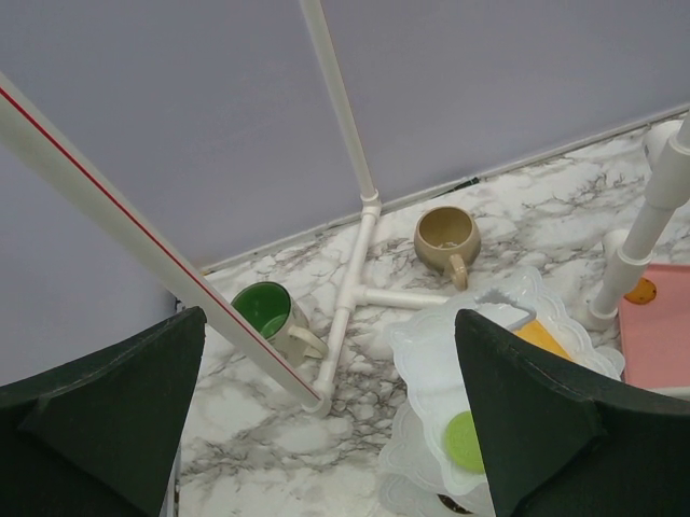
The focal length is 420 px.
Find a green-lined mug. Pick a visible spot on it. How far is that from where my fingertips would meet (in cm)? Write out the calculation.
Where the fingertips would meet: at (329, 317), depth ≈ 14.9 cm
Green-lined mug: at (265, 312), depth ≈ 66.3 cm
Ahead = object depth − fingertip depth = 66.3 − 14.9 = 51.4 cm
Right of the fingertips ≈ -12.3 cm
Down from the fingertips ≈ 5.8 cm
Total distance = √(ahead² + right² + down²) = √(51.4² + (-12.3)² + 5.8²) = 53.2 cm
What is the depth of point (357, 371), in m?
0.639
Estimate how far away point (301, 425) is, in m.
0.614
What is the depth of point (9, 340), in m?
0.477
